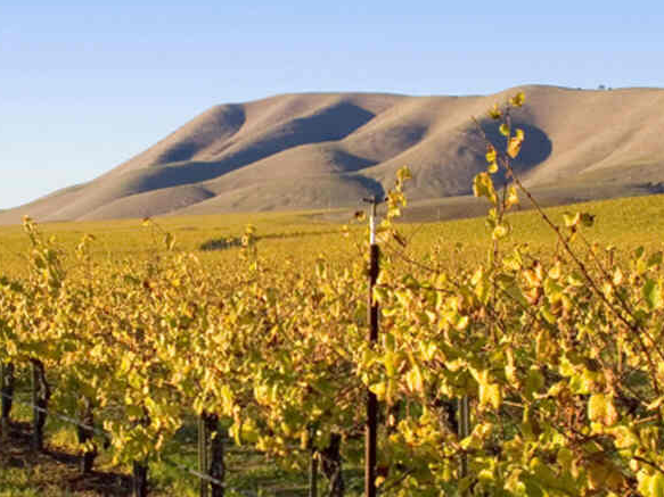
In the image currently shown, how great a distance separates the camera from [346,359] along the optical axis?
8.29m

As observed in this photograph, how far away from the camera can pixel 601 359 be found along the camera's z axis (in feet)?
15.4

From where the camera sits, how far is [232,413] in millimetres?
8029

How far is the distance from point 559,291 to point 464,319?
1.54 ft

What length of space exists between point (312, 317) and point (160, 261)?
4.08 m

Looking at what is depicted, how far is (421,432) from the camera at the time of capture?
554 cm

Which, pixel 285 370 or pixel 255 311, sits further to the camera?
pixel 255 311

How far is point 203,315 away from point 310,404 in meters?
2.44

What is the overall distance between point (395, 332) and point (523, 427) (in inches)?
65.5

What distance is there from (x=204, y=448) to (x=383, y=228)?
3.84 m

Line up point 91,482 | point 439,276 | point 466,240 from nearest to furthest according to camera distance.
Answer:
1. point 439,276
2. point 91,482
3. point 466,240

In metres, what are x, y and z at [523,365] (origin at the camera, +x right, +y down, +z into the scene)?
(0.96, 0.60, 5.17)

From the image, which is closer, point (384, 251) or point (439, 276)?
point (439, 276)

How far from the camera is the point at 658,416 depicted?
15.5 feet

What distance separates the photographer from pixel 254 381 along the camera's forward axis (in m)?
7.78

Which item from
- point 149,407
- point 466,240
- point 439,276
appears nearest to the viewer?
point 439,276

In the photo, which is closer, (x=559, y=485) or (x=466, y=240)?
(x=559, y=485)

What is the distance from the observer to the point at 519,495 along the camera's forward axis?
4214mm

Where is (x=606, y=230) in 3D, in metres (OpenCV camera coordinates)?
(16.88, -1.04, 64.50)

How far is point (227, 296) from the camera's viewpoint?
38.9 feet

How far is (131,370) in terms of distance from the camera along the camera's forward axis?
9785 millimetres

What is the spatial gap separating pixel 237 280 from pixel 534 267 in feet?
32.9

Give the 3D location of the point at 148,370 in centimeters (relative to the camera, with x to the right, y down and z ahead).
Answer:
(-185, 123, 987)
